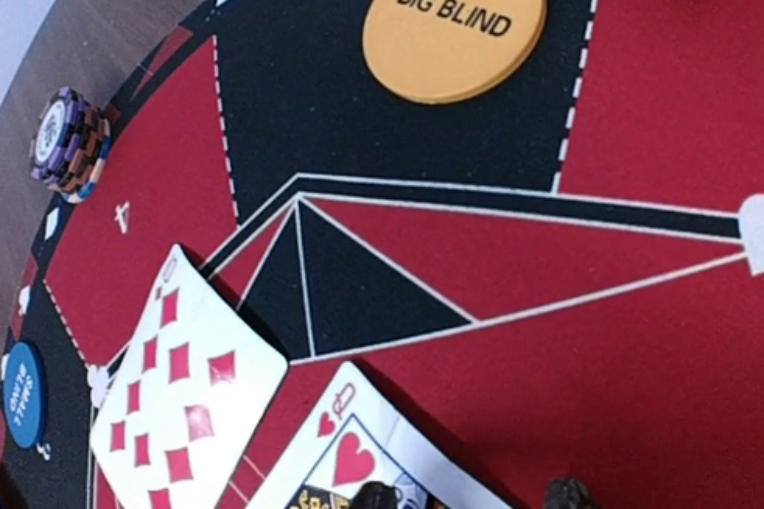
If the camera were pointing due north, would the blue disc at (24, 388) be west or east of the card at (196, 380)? west
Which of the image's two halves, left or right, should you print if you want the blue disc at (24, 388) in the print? left
